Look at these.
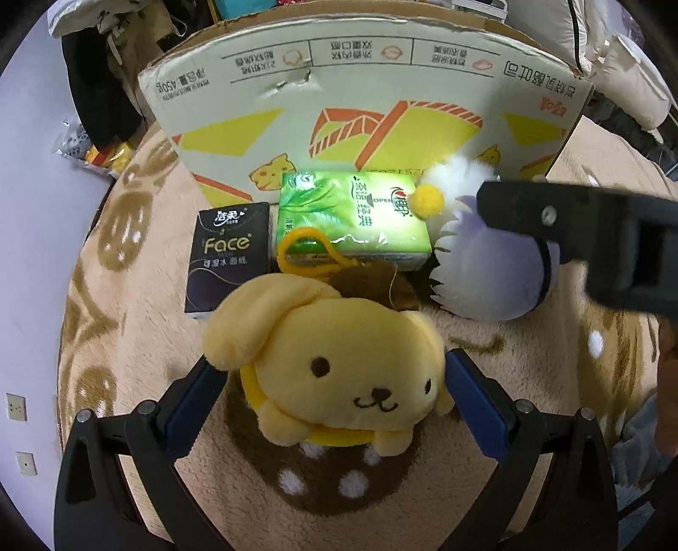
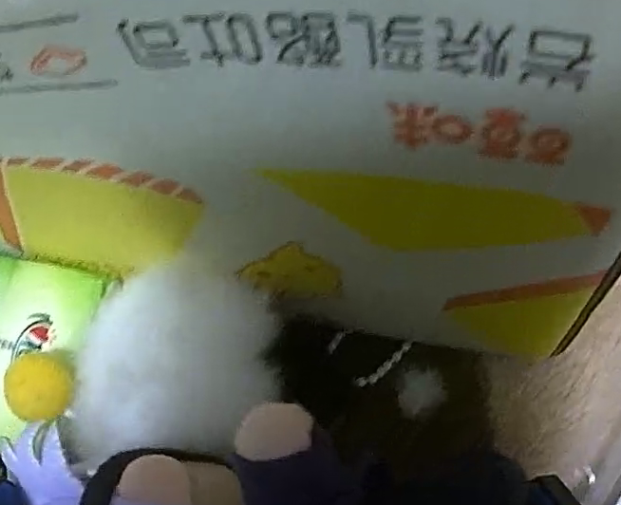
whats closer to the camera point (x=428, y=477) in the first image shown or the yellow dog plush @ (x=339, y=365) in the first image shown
the yellow dog plush @ (x=339, y=365) in the first image shown

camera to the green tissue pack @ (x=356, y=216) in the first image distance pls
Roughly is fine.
12 cm

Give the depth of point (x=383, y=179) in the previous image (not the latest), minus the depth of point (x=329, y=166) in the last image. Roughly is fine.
4 cm

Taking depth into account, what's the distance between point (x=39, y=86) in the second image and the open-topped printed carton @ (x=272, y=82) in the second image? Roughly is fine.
4 cm

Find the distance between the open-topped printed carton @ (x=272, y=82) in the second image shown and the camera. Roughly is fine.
7 cm

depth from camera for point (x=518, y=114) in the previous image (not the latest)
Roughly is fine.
9 cm

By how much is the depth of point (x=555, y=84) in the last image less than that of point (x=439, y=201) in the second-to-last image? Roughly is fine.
5 cm

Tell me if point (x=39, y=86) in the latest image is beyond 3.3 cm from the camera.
yes

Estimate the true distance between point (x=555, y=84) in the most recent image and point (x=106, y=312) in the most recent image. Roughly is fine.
10 cm

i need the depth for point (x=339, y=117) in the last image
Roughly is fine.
8 cm

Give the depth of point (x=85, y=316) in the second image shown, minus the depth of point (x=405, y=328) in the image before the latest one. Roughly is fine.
4 cm

